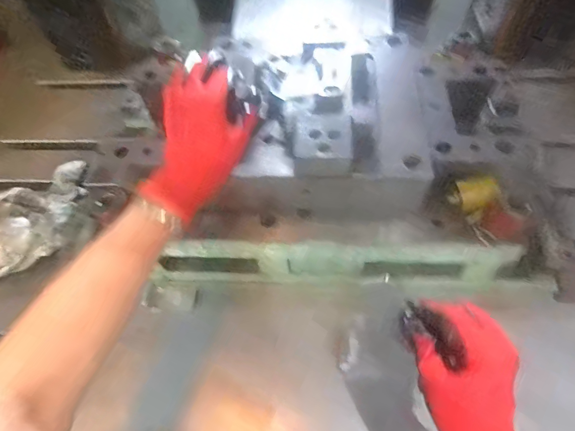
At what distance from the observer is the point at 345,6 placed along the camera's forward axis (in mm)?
1051

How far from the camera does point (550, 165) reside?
595mm

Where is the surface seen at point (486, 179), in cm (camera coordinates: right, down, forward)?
(22.4, -4.1, 42.7)

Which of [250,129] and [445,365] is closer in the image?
[445,365]

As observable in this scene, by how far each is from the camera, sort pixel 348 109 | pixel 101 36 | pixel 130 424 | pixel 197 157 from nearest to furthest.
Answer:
pixel 197 157
pixel 348 109
pixel 130 424
pixel 101 36

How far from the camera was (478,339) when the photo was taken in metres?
0.28

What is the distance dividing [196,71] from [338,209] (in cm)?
22.5

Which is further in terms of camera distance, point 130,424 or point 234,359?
point 234,359

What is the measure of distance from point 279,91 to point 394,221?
22.0 centimetres

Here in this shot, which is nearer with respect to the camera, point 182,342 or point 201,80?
point 201,80

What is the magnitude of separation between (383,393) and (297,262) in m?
0.21

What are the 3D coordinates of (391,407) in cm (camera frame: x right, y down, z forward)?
(13.5, 24.8, 49.0)

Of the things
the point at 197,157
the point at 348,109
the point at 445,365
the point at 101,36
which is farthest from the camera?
the point at 101,36

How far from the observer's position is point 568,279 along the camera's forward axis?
46.7 cm

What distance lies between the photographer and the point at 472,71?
20.45 inches

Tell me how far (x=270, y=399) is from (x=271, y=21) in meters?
0.99

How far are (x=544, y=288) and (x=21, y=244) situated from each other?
2.455 feet

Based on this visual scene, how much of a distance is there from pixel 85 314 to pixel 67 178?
17.38 inches

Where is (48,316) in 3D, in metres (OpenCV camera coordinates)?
(-0.175, 0.075, 0.278)

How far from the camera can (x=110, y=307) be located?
0.30m

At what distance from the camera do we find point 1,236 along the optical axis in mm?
593

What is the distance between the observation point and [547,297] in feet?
1.57

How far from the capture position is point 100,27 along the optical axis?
2.196 ft
